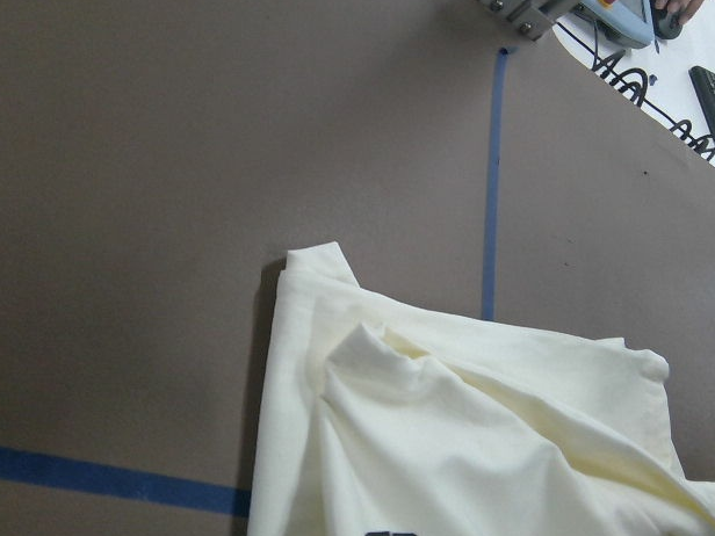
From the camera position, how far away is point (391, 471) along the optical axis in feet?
0.781

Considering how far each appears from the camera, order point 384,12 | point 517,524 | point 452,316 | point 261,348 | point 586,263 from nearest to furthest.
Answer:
point 261,348 < point 517,524 < point 452,316 < point 384,12 < point 586,263

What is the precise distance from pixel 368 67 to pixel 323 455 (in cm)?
22.7

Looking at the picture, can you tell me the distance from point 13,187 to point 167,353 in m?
0.084

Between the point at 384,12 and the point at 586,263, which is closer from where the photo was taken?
the point at 384,12

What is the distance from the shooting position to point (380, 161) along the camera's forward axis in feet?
1.020

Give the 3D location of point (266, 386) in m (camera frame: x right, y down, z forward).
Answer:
(-0.039, 0.051, 0.231)

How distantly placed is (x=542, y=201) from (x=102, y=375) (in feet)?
1.014

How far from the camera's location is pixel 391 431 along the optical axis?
0.810ft

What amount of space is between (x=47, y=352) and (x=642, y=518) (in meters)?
0.307

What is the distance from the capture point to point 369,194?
0.299m

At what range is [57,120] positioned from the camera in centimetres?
21.8

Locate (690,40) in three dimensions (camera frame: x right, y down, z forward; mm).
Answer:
(600, -412, 978)

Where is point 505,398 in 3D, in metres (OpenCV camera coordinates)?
(0.079, 0.070, 0.290)

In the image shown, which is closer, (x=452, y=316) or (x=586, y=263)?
(x=452, y=316)

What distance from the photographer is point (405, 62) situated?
35.2 cm

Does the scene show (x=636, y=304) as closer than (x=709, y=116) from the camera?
Yes

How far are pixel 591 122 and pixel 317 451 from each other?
37.7 cm

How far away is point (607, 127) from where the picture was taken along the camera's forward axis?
18.87 inches

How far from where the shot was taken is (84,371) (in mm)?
195

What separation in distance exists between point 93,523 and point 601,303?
1.127 feet

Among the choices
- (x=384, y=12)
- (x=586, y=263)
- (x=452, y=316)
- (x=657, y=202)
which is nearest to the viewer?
(x=452, y=316)

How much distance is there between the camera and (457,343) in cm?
29.8
